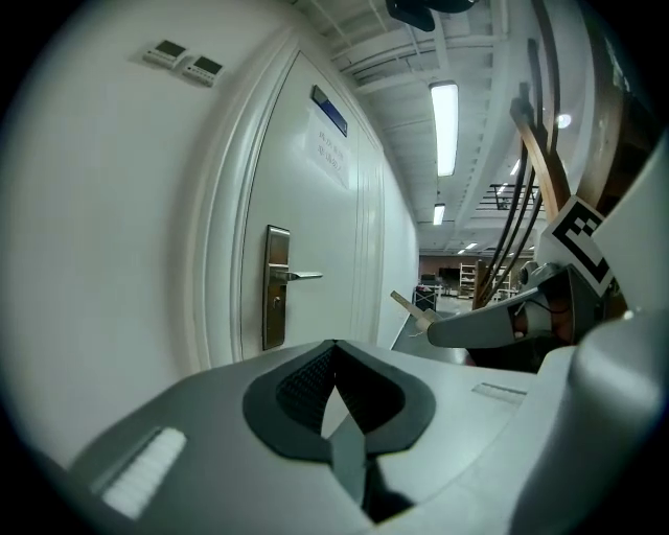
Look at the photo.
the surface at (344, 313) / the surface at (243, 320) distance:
46.9 centimetres
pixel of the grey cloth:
Not in frame
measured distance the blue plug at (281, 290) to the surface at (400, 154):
Can't see any blue plug
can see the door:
Yes
